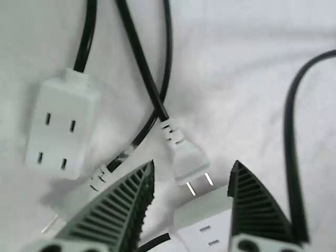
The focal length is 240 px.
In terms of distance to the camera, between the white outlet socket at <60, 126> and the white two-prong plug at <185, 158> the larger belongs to the white two-prong plug.
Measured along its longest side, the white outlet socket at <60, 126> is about 6 cm.
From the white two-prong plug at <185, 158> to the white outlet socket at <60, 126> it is 7 cm.
